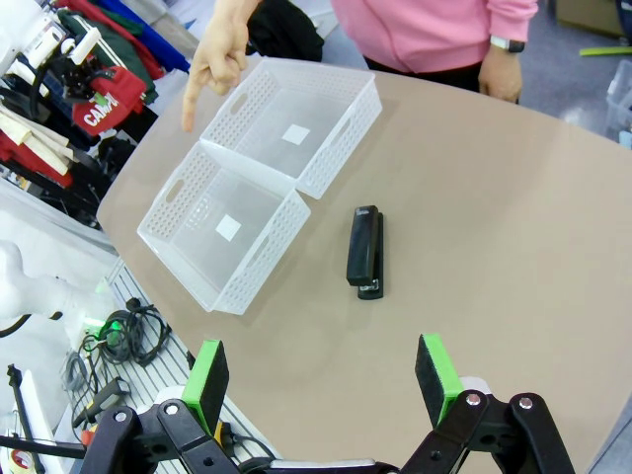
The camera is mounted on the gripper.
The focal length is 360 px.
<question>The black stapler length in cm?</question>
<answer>My estimate is 11.9 cm.</answer>
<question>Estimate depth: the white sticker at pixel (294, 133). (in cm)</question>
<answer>63.5 cm.</answer>
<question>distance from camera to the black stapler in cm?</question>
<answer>About 41.2 cm from the camera.</answer>
